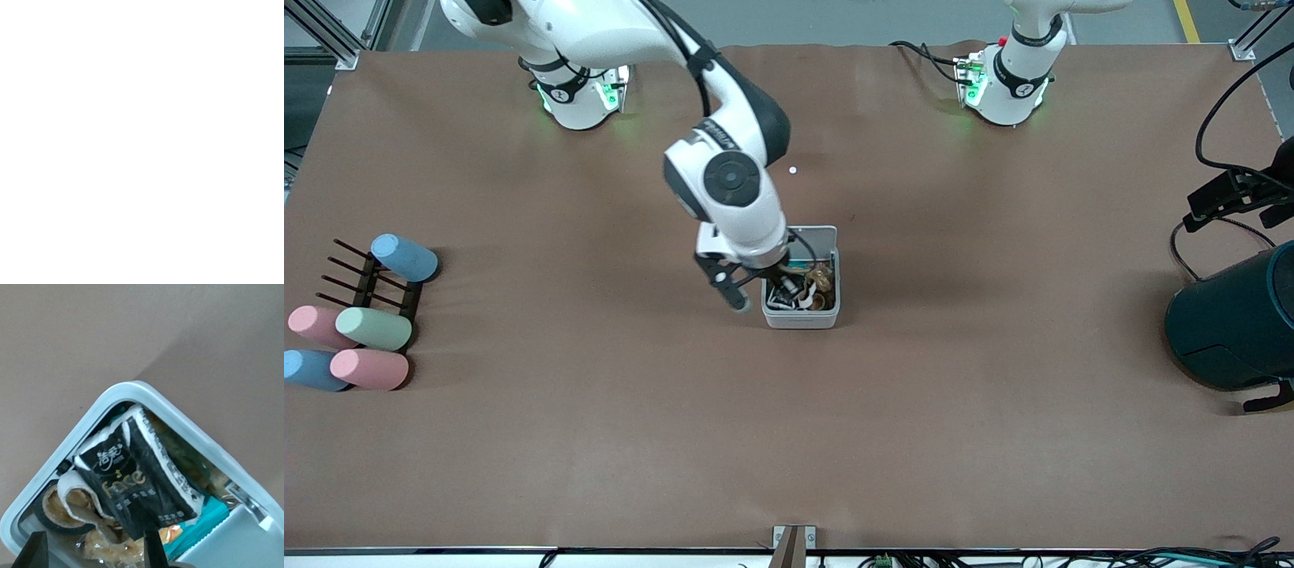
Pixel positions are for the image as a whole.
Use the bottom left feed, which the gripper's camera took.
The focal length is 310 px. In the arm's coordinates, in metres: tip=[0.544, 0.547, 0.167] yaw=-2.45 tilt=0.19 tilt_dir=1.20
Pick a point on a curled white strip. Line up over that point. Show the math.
Curled white strip: at (77, 492)
Spot straight below the gripper: (105, 518)
Offset right in the image ≈ -0.019 m
Offset up in the image ≈ 0.013 m
Image right, in the arm's axes = (cos(yaw), sin(yaw)) = (cos(-2.45), sin(-2.45)) = (-0.770, -0.638)
Image up, in the arm's axes = (-sin(yaw), cos(yaw)) = (0.638, -0.770)
Move = offset right × image right + offset up × image up = -0.019 × (-0.770, -0.638) + 0.013 × (0.638, -0.770) = (0.023, 0.002) m
Target = tip + move = (0.544, 0.547) + (0.023, 0.002) = (0.567, 0.549) m
Distance to move = √(0.023² + 0.002²) = 0.023 m
Lined up before moving (within 0.02 m)? 0.023 ≥ 0.02, so no
